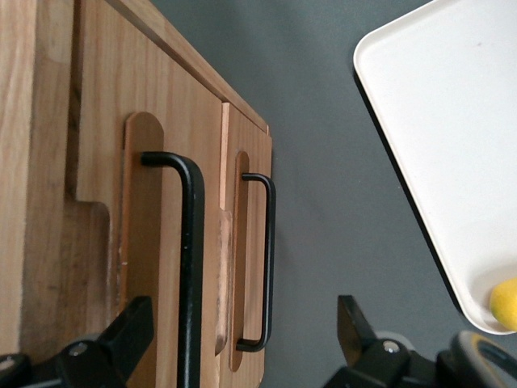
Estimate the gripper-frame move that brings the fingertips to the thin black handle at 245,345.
The hand-frame displacement from the fingertips to the thin black handle at 245,345 is 0.7 centimetres to the left, 10.7 centimetres down and 12.6 centimetres forward.
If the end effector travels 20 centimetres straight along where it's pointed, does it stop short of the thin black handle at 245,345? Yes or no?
no
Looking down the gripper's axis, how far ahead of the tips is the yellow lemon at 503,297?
The yellow lemon at 503,297: 15.7 centimetres.
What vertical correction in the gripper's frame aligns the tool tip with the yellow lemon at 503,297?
The TCP, moving up or down in the end effector's frame to center on the yellow lemon at 503,297, needs to go 7.3 centimetres down.
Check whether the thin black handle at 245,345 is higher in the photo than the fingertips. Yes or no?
No.
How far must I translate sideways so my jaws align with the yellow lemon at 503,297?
25.8 centimetres to the right to line up with the yellow lemon at 503,297.
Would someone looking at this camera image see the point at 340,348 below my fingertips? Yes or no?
Yes.
